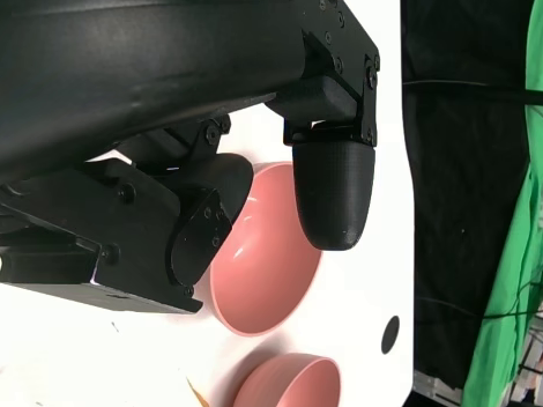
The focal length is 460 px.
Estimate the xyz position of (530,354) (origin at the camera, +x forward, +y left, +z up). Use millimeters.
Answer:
(1429, -851, -497)

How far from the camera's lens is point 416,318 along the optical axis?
3.482 ft

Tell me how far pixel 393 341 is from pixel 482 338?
0.41 m

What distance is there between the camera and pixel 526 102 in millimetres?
730

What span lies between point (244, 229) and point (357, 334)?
0.972 ft

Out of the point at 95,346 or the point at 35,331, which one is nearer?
the point at 35,331

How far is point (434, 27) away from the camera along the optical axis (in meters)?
0.79

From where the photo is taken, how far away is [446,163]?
87.3cm

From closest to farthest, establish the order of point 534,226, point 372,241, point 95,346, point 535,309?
point 95,346
point 372,241
point 534,226
point 535,309

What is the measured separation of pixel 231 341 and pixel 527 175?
66.5 cm

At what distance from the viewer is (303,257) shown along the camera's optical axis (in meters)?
0.35

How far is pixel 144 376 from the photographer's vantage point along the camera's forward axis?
0.32 m

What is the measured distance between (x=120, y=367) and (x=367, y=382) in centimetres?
42.9

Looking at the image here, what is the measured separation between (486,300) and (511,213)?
0.690 ft

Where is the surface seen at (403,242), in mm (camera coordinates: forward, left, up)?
(644, -190, -56)

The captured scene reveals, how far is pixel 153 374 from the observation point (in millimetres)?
322

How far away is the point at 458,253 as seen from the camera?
3.051 feet

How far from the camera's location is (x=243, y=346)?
1.298 ft

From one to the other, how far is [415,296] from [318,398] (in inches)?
26.47

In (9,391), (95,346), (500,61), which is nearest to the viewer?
(9,391)

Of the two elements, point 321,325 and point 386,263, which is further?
point 386,263

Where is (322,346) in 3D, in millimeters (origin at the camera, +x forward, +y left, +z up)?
(506, -58, -158)

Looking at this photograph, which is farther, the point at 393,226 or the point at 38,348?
the point at 393,226
